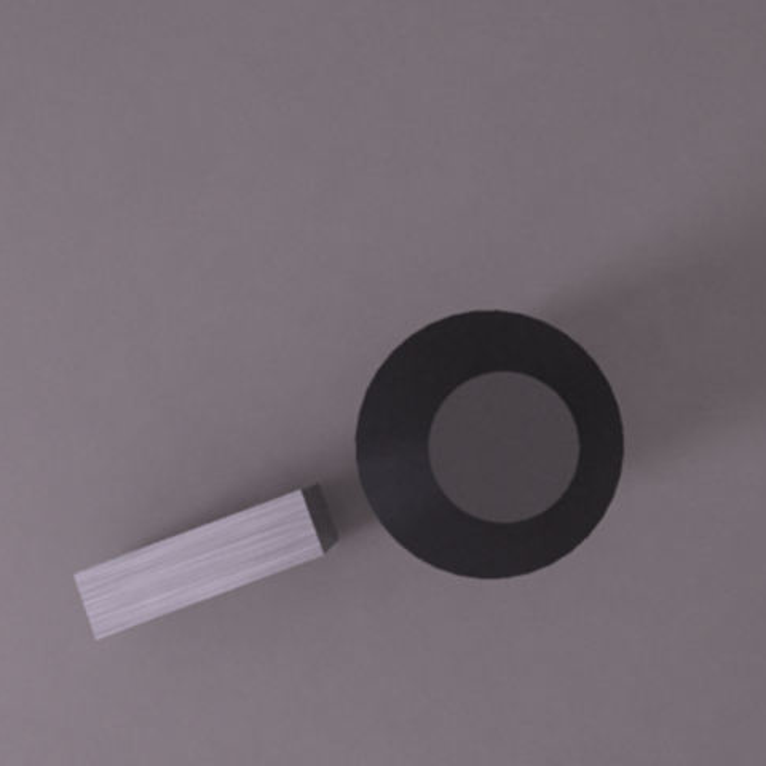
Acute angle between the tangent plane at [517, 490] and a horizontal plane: 0°
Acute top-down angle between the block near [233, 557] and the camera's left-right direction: 20°
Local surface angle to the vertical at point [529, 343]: 31°
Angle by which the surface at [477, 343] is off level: 59°
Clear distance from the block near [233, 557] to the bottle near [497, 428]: 3 cm
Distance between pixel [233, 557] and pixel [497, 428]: 16 cm
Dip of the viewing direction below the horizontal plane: 85°
